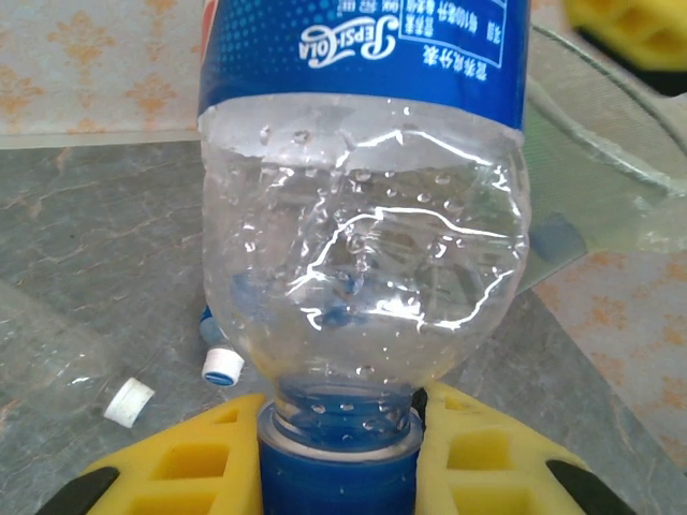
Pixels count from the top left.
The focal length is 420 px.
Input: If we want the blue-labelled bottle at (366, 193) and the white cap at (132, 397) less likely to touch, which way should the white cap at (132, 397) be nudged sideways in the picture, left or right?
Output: Left.
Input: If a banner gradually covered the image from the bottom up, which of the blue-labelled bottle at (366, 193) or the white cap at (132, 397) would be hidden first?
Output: The white cap.
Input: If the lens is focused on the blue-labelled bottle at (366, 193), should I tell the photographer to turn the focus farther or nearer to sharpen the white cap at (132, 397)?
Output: Farther.
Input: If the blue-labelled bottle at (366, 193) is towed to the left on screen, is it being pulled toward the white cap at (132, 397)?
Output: Yes.
